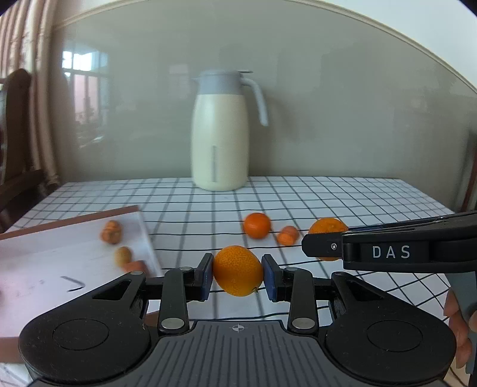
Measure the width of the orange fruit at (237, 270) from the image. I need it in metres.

0.034

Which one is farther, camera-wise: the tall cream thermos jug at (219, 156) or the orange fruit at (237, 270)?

tall cream thermos jug

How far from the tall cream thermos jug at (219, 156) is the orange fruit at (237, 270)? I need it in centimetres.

36.1

